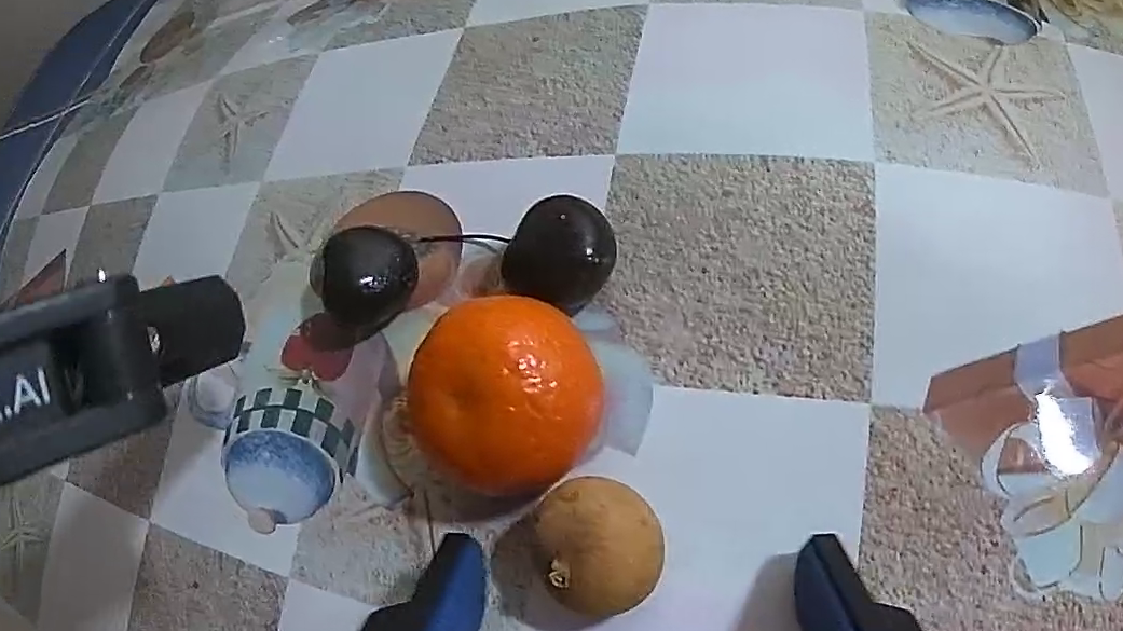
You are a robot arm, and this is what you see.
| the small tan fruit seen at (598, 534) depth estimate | 11.4 centimeters |
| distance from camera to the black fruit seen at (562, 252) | 14.1 centimeters |
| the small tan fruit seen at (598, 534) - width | 2.2 centimeters |
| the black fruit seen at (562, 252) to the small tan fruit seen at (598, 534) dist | 6.2 centimeters |
